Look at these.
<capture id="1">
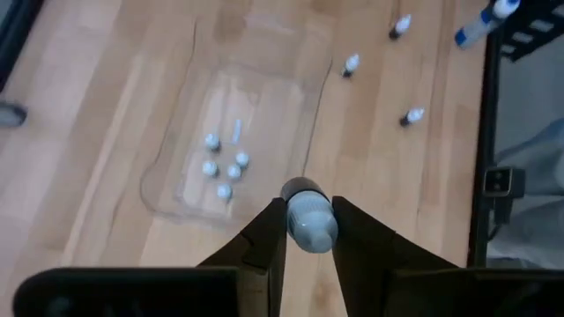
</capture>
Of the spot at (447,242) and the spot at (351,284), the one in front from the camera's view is the spot at (351,284).
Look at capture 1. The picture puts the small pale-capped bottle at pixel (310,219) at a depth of 96 millimeters.
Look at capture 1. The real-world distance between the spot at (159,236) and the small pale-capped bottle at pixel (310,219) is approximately 345 millimeters.
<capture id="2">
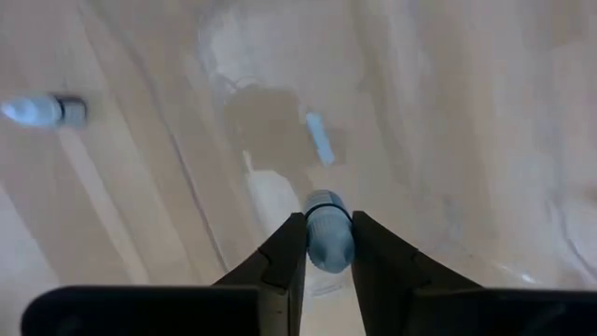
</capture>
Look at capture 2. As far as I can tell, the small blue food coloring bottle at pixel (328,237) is 93 millimeters from the camera.
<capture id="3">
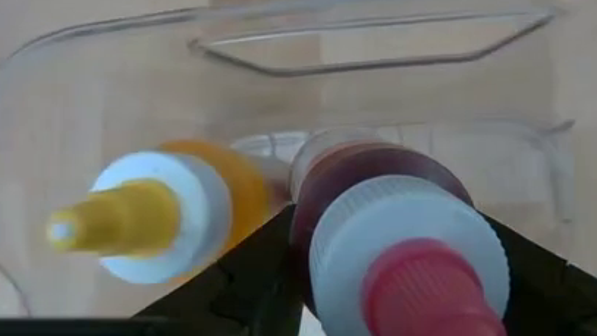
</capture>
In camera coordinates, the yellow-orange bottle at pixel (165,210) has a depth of 93 millimeters.
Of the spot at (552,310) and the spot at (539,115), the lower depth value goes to the spot at (552,310).
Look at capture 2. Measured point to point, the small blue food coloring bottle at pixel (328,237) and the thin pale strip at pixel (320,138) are 133 millimeters apart.
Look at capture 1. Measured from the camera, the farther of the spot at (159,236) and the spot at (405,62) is the spot at (405,62).
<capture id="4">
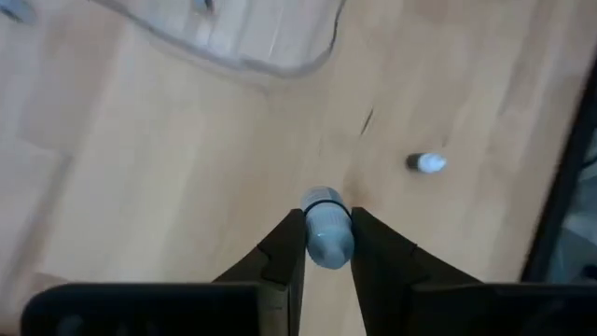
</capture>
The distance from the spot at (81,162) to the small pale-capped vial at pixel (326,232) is 275 millimeters.
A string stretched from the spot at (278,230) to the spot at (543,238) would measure 391 millimeters.
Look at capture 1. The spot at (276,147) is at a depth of 428 millimeters.
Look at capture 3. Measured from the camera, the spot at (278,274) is 72 millimeters away.
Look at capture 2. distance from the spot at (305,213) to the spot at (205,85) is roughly 135 millimeters
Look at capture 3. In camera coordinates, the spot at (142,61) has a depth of 208 millimeters.
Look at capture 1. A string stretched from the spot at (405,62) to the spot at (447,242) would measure 304 millimeters.
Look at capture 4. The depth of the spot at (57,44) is 265 millimeters.
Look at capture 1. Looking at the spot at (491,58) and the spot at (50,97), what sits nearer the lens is the spot at (50,97).
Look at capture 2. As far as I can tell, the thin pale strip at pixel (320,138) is 218 millimeters from the camera.
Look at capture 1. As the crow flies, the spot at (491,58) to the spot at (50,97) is 714 millimeters.
